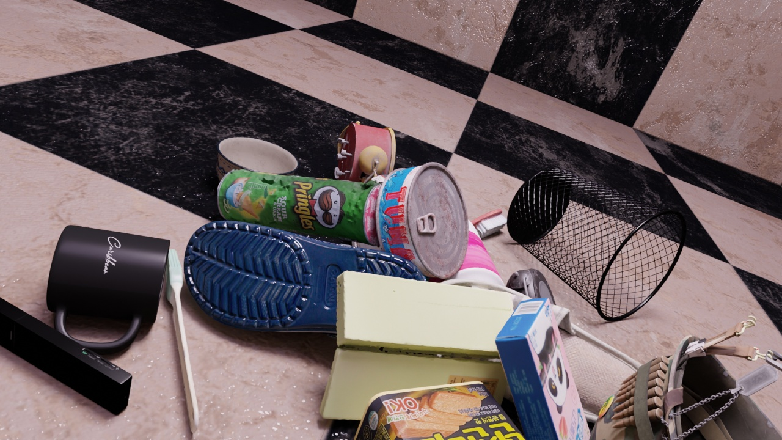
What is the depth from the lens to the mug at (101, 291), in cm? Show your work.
Edge pixels: (115, 231), (95, 352)
True span across the line of sight ≈ 11.0 cm
Span in pixels = sqrt((115 - 95)^2 + (352 - 231)^2) = 123 px
Focal length ≈ 560 px
Distance from the camera = focal length * true span / span in pixels = 560 * 11.0 / 123 = 50.1 cm
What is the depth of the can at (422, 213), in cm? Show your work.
Edge pixels: (430, 162), (430, 277)
True span across the line of sight ≈ 13.0 cm
Span in pixels = 277 - 162 = 115 px
Distance from the camera = focal length * true span / span in pixels = 560 * 13.0 / 115 = 63.3 cm
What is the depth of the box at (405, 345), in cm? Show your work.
Edge pixels: (327, 379), (506, 379)
True span across the line of sight ≈ 16.7 cm
Span in pixels = 506 - 327 = 179 px
Distance from the camera = focal length * true span / span in pixels = 560 * 16.7 / 179 = 52.2 cm
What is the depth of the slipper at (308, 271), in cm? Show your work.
Edge pixels: (196, 230), (426, 278)
True span across the line of sight ≈ 24.5 cm
Span in pixels = sqrt((426 - 196)^2 + (278 - 230)^2) = 235 px
Distance from the camera = focal length * true span / span in pixels = 560 * 24.5 / 235 = 58.4 cm
